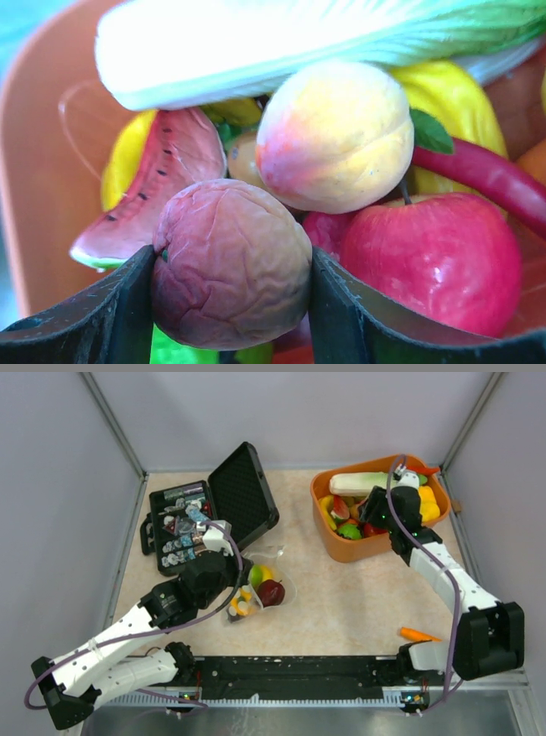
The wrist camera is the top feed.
Comparing the chilli at (510, 197) and the red apple at (434, 251), the more distant object is the chilli.
The camera sees the watermelon slice at (158, 180) at a depth of 9.5 inches.
The estimated width of the wrinkled purple-red fruit at (229, 261) is 2.1 inches.
